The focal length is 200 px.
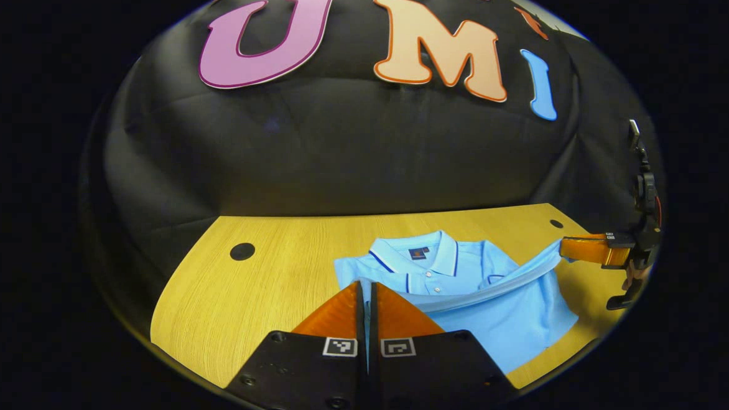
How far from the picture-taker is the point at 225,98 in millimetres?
263

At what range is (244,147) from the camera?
12.93 inches

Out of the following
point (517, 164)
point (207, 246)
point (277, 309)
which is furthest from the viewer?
point (517, 164)

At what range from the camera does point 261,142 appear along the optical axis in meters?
0.33

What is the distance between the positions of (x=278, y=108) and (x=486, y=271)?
484 mm

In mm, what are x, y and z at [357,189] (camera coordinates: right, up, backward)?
(-14, 37, -414)

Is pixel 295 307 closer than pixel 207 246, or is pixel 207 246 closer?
pixel 295 307

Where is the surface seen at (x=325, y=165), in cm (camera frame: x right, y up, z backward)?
(-7.6, 8.8, -37.6)

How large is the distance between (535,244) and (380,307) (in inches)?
17.38

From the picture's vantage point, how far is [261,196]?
0.40 metres

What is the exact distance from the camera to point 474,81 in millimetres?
302

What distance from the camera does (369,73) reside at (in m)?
0.29

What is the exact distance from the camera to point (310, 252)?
33.2 centimetres

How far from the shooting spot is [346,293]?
0.390ft

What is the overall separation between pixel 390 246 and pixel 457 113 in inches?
13.21

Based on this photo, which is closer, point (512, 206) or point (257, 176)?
point (257, 176)

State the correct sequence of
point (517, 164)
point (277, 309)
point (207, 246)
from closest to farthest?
1. point (277, 309)
2. point (207, 246)
3. point (517, 164)

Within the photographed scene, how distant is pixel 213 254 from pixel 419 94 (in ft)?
1.75

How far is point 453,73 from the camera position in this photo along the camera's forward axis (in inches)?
11.42

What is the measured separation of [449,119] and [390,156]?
15.7cm

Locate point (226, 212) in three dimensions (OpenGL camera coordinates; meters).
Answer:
(-0.342, -0.022, -0.405)

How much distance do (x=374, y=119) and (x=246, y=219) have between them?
378mm

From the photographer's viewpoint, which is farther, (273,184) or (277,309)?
(273,184)
